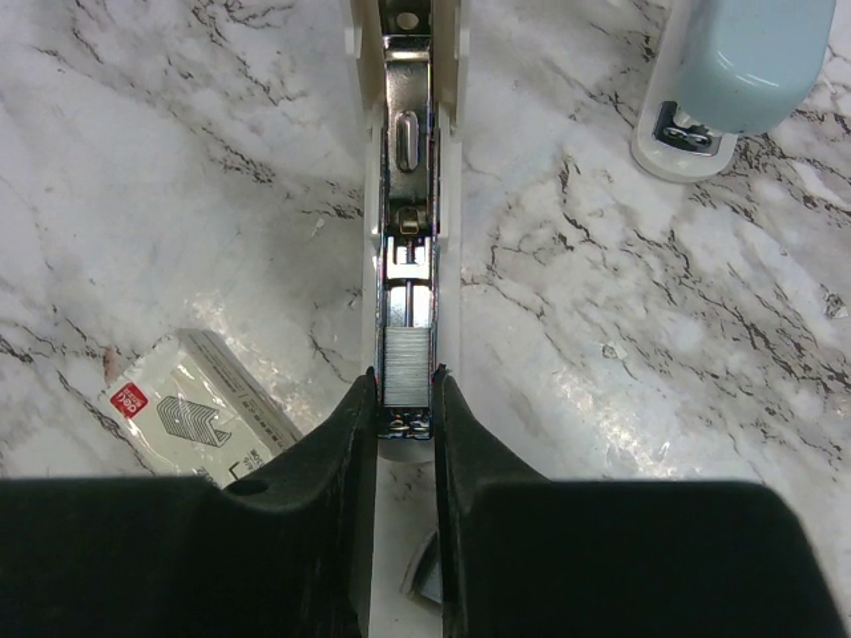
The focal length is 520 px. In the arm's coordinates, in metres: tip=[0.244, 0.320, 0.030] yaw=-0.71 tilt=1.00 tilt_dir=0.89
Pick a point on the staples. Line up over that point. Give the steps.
Staples: at (406, 362)
Spot straight below the gripper: (407, 390)
Offset right in the image ≈ 0.001 m
Offset up in the image ≈ 0.008 m
Image right, in the arm's axes = (cos(yaw), sin(yaw)) = (cos(-0.71), sin(-0.71)) = (0.758, -0.652)
Image up, in the arm's axes = (-sin(yaw), cos(yaw)) = (0.652, 0.758)
Move = offset right · image right + offset up · image up = 0.001 · (0.758, -0.652) + 0.008 · (0.652, 0.758) = (0.006, 0.005) m
Target = tip + move = (0.244, 0.320) + (0.006, 0.005) = (0.250, 0.325) m
Length of the move = √(0.006² + 0.005²) = 0.008 m
Already lined up (within 0.02 m)? 0.008 < 0.02, so yes
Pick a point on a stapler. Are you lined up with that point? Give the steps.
Stapler: at (406, 200)
Spot straight below the gripper: (407, 390)
Offset right in the image ≈ 0.002 m
Offset up in the image ≈ 0.049 m
Image right, in the arm's axes = (cos(yaw), sin(yaw)) = (cos(-0.71), sin(-0.71)) = (0.758, -0.652)
Image up, in the arm's axes = (-sin(yaw), cos(yaw)) = (0.652, 0.758)
Move = offset right · image right + offset up · image up = 0.002 · (0.758, -0.652) + 0.049 · (0.652, 0.758) = (0.033, 0.036) m
Target = tip + move = (0.244, 0.320) + (0.033, 0.036) = (0.277, 0.356) m
Length of the move = √(0.033² + 0.036²) = 0.049 m
Lined up (within 0.02 m)? 0.049 ≥ 0.02, so no
